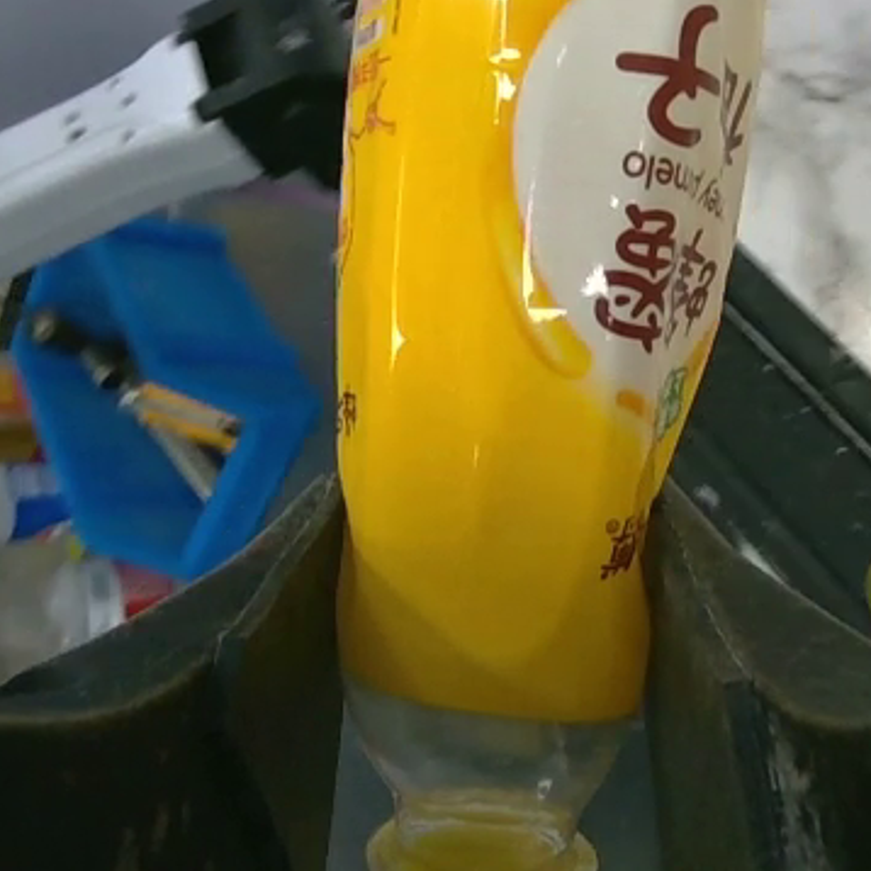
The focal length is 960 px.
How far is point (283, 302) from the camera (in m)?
0.660
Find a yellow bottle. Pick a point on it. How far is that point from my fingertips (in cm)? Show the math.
Where the fingertips would meet: pixel (507, 492), depth ~ 14.9 cm
Yellow bottle: pixel (563, 18), depth ~ 10.2 cm
Ahead = object depth - fingertip depth = 10.2 - 14.9 = -4.7 cm
Right of the fingertips ~ 0.8 cm
Down from the fingertips ~ -5.7 cm
Straight-line distance = sqrt(ahead**2 + right**2 + down**2) = sqrt((-4.7)**2 + 0.8**2 + (-5.7)**2) = 7.4 cm
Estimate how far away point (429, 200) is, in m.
0.106
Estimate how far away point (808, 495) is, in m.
0.390
